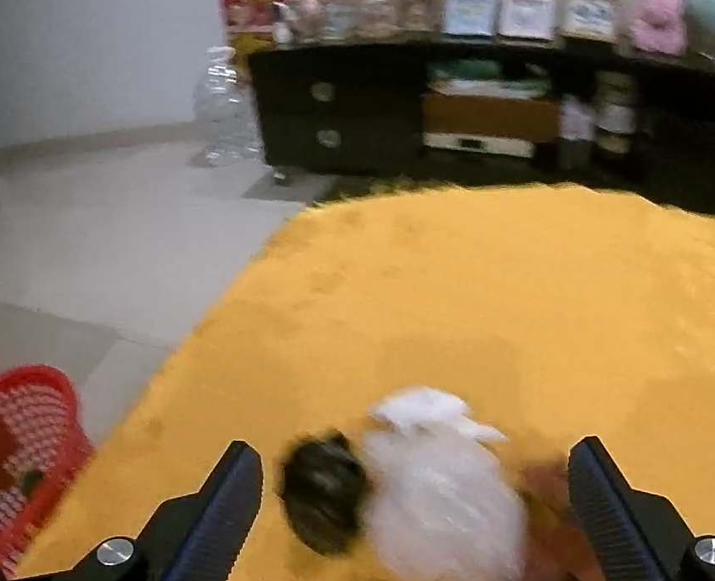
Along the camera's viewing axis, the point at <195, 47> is 75.6 in out.
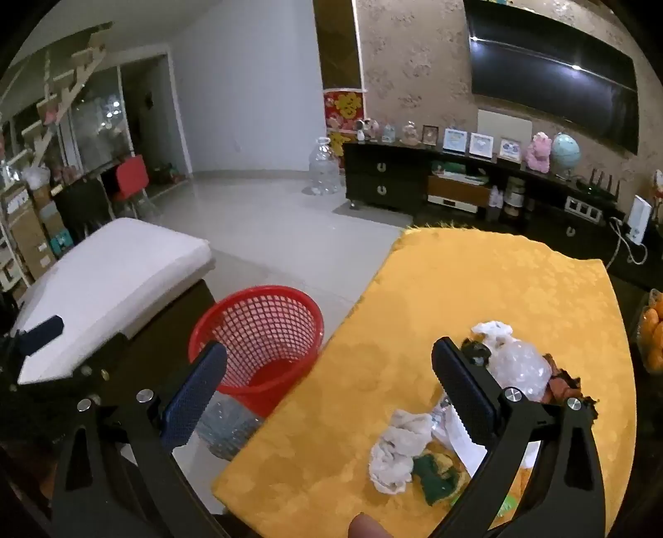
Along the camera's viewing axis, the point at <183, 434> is 2.5 in out.
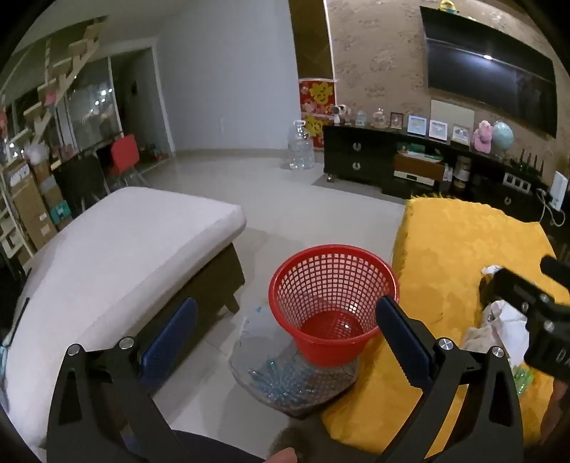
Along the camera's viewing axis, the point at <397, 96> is 49.8 in out.
